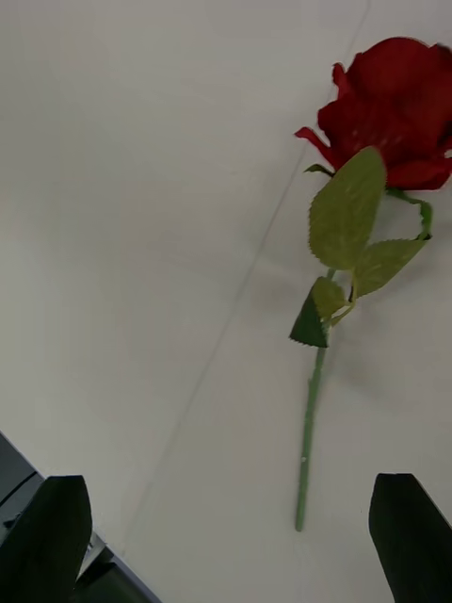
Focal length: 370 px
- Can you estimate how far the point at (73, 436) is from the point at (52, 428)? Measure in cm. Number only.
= 3.5
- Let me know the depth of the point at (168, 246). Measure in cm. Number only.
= 30.7
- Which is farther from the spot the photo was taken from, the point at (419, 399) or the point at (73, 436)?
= point at (73, 436)
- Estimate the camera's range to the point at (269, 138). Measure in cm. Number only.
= 25.6
